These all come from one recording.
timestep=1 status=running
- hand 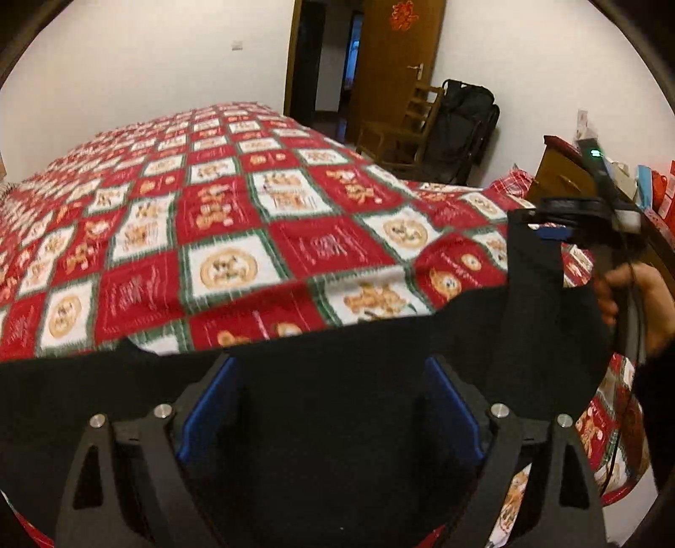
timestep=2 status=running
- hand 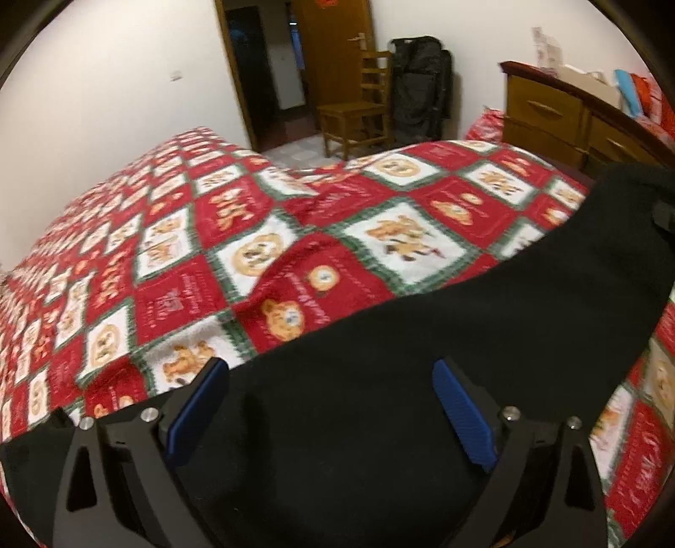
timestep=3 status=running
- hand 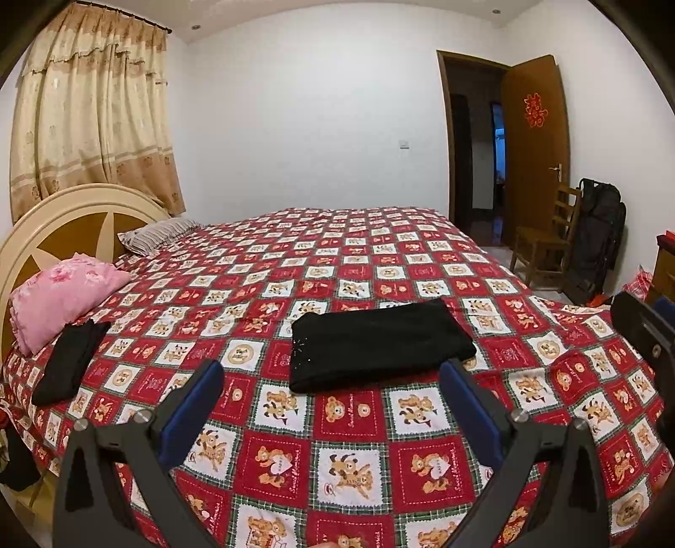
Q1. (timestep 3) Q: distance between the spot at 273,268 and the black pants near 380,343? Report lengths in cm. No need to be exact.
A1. It's about 49 centimeters.

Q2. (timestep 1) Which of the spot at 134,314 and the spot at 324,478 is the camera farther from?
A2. The more distant is the spot at 134,314.

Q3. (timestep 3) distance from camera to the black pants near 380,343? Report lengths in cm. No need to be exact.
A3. Estimated at 40 centimeters.

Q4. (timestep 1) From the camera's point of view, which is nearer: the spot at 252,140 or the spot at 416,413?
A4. It's the spot at 416,413.

